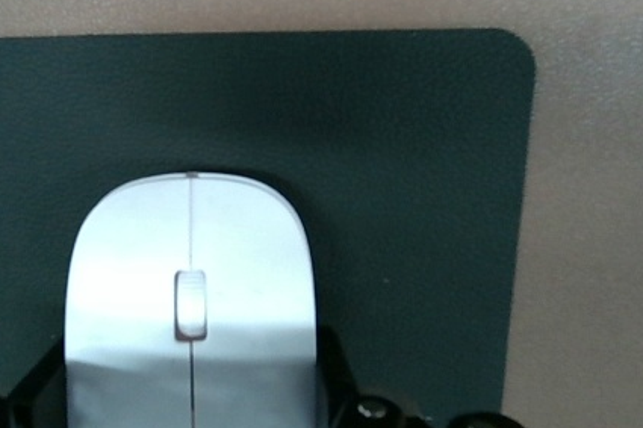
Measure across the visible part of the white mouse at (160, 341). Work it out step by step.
True span ≈ 5.6 cm
Endpoints: (65, 341), (315, 341)
Apparent span = 315 − 65 = 250 px
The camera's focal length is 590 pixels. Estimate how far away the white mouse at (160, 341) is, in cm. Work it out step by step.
Distance = focal length × true span / apparent span = 590 × 5.6 / 250 = 13.2 cm
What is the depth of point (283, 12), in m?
0.142
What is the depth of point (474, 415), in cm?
11.1
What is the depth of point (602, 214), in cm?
14.8
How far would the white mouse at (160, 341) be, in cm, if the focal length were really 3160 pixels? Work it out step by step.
Distance = focal length × true span / apparent span = 3160 × 5.6 / 250 = 70.8 cm
